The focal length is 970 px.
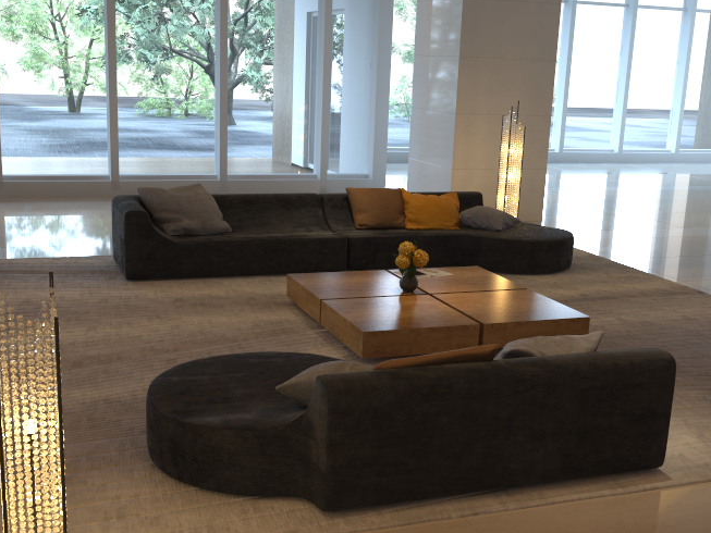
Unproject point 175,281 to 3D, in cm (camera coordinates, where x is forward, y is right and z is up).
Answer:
(780, -145, -12)

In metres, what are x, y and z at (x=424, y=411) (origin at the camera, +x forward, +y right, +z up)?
(3.88, 0.28, -0.59)

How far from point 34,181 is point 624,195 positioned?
8302mm

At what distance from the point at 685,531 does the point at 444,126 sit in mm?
7826

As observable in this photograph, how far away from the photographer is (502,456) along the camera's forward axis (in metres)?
4.06

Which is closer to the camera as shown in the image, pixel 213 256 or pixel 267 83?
pixel 213 256

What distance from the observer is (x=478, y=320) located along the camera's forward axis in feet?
20.1

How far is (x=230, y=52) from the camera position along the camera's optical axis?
1259 cm

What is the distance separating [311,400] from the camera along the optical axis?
153 inches

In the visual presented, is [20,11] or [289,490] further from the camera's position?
[20,11]

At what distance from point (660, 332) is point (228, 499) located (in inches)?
156

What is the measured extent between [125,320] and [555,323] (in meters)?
2.90

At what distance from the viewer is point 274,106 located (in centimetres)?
1294

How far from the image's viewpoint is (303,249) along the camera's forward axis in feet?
26.7

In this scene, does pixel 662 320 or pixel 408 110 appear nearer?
pixel 662 320

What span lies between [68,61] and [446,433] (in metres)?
9.43

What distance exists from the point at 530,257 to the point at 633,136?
12.1m

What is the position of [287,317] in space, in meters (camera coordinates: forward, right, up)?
(6.85, -0.48, -0.36)

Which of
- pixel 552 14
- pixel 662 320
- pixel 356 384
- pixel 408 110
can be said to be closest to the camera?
pixel 356 384

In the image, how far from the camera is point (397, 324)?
19.6ft

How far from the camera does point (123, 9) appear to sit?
12.0 metres

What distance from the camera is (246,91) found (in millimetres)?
12767

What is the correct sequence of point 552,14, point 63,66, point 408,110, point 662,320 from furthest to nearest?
point 408,110 > point 63,66 > point 552,14 > point 662,320
